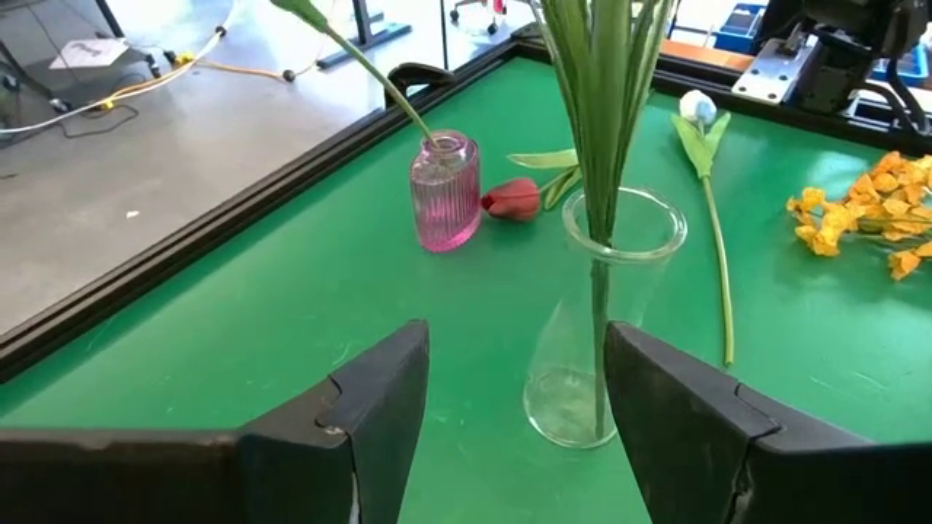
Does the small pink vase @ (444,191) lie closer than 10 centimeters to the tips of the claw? No.
